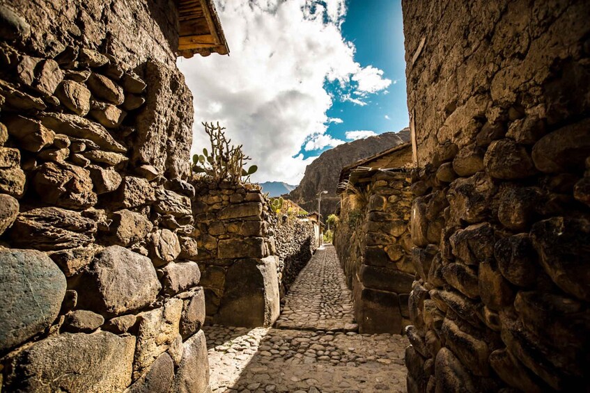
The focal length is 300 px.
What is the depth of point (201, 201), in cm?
447.9
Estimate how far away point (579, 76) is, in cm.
128.0
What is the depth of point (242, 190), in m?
4.462
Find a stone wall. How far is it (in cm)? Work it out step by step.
Position in the image: (377, 251)
Opposite edges: (377, 172), (379, 332)
Apparent size = √((379 − 377)² + (332 − 172)²) = 160 px
Real size ≈ 218.0 cm
Distance = focal length × real size / apparent size = 300 × 218.0 / 160 = 408.8 cm
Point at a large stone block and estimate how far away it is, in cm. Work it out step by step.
Position in the image: (52, 229)
Opposite edges: (12, 229), (95, 229)
Apparent size = 95 − 12 = 83 px
Real size ≈ 41.3 cm
Distance = focal length × real size / apparent size = 300 × 41.3 / 83 = 149.3 cm
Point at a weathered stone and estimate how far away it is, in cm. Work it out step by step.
Position in the image: (74, 364)
Opposite edges: (8, 375), (132, 357)
Apparent size = √((132 − 8)² + (375 − 357)²) = 125 px
Real size ≈ 61.1 cm
Distance = focal length × real size / apparent size = 300 × 61.1 / 125 = 146.6 cm
